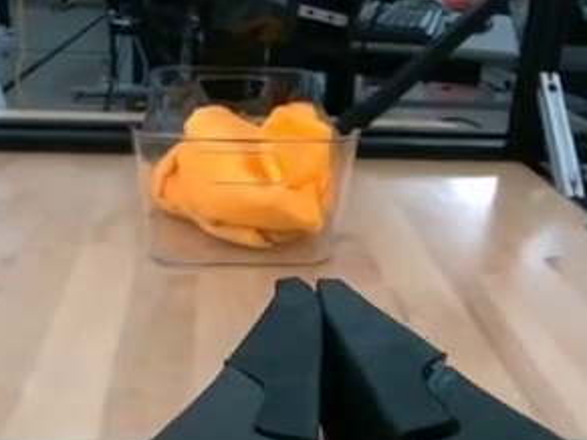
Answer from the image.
the yellow-orange towel depth estimate (centimeters)	52.3
width of the yellow-orange towel (centimeters)	14.3
